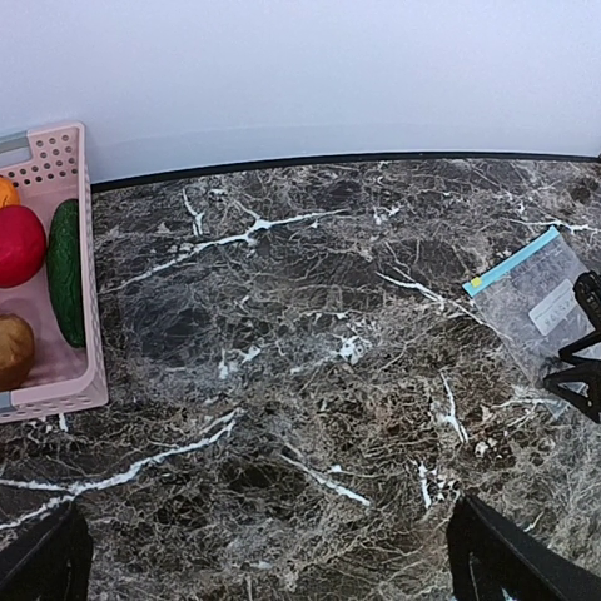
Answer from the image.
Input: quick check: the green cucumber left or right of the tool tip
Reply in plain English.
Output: In this image, the green cucumber sits on the gripper's left.
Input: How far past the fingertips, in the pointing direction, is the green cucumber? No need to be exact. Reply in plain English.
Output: The remaining forward travel before the fingers are even with the green cucumber is 11 inches.
